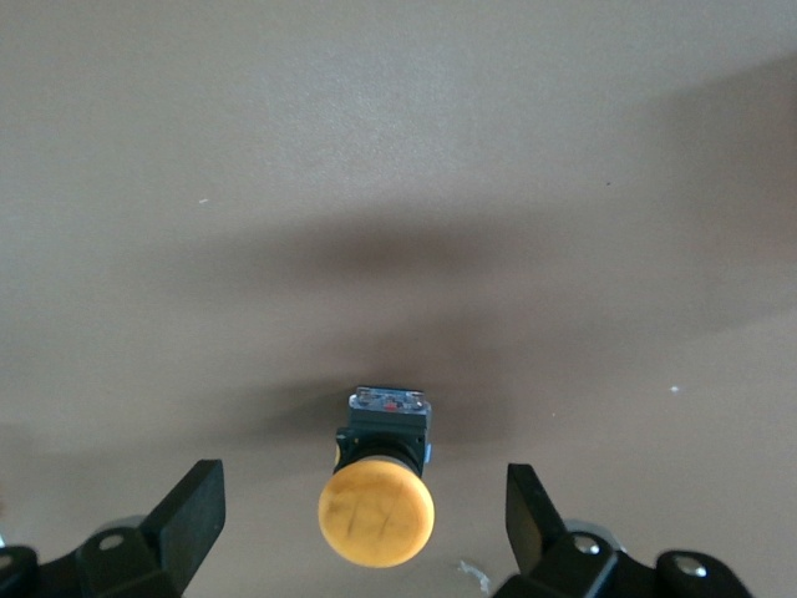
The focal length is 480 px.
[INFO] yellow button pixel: column 376, row 513
